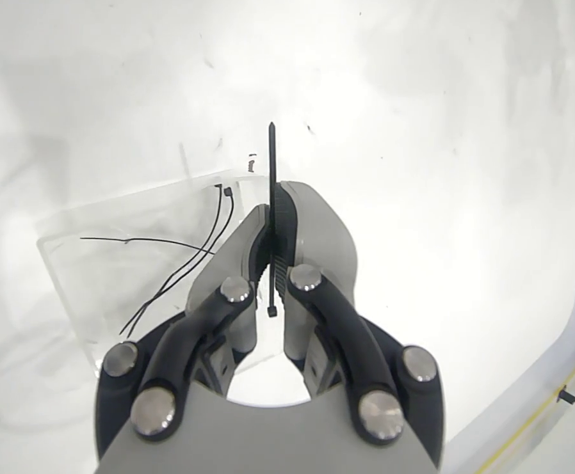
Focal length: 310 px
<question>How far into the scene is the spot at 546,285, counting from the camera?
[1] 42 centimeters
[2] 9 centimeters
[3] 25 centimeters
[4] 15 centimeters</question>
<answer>1</answer>
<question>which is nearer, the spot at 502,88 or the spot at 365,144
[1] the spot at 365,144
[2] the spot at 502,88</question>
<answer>1</answer>
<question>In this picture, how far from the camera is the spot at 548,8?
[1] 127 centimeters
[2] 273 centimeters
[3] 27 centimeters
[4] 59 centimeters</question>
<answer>3</answer>
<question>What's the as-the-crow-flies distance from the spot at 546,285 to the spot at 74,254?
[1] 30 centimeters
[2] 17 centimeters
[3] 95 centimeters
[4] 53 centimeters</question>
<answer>4</answer>
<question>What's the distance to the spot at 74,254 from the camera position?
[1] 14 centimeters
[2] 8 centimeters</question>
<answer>1</answer>
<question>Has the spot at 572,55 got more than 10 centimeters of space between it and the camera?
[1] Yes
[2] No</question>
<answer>1</answer>
